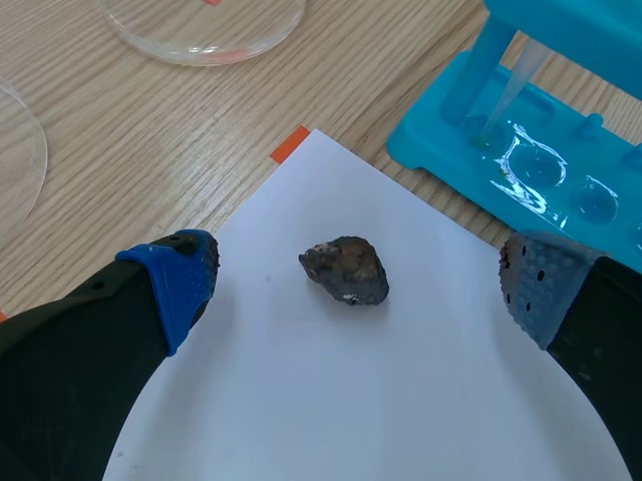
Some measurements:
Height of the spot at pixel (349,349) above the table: 0.0 centimetres
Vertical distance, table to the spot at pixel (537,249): 4.1 centimetres
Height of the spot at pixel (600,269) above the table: 5.3 centimetres
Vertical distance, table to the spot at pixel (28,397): 5.9 centimetres
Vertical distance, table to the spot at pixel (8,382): 6.3 centimetres
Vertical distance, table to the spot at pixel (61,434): 5.0 centimetres
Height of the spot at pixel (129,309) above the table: 4.6 centimetres
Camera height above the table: 12.5 centimetres
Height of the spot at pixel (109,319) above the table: 5.0 centimetres
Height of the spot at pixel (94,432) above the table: 4.2 centimetres
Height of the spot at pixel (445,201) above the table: 0.0 centimetres
